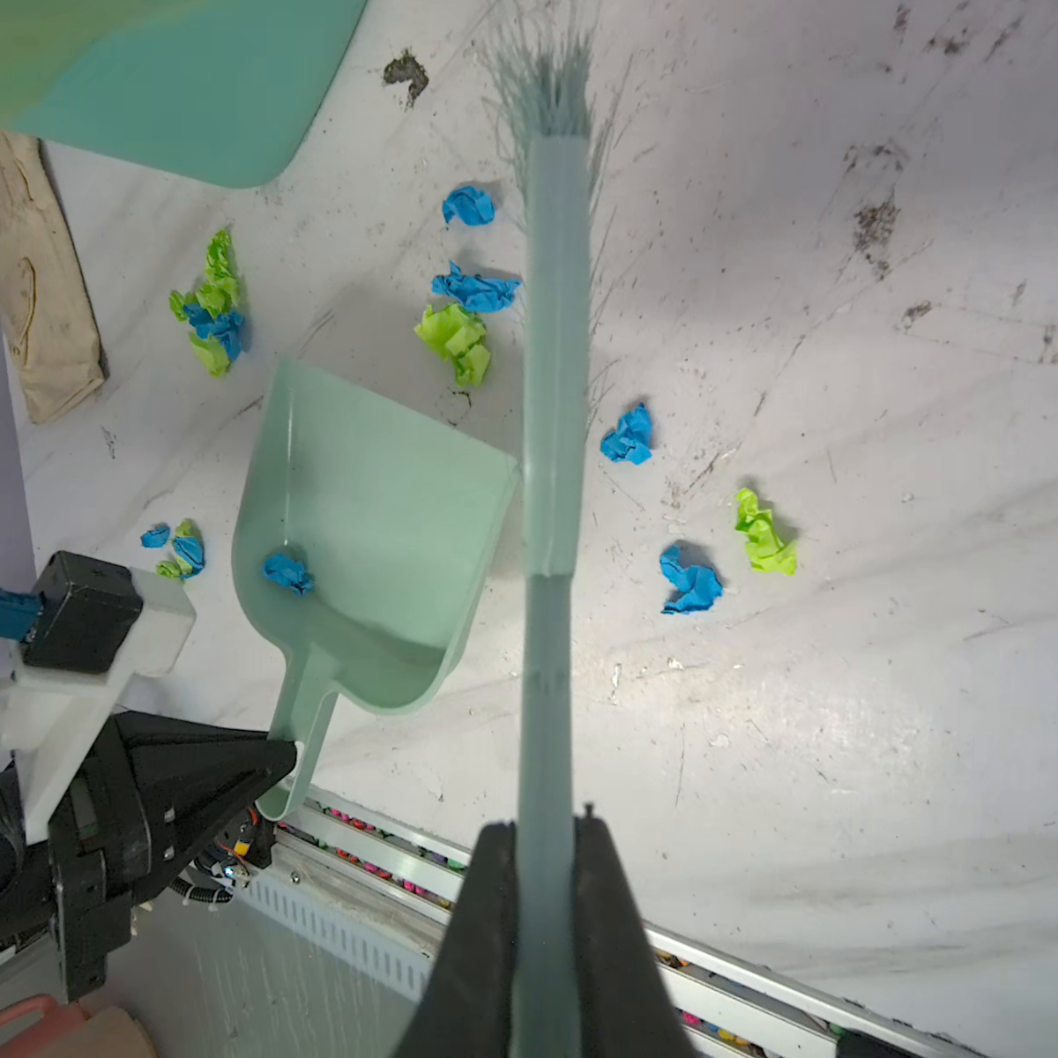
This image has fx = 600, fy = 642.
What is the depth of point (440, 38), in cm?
31.4
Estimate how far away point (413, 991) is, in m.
0.427
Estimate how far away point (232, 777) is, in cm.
28.3
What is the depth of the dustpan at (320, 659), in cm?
28.6
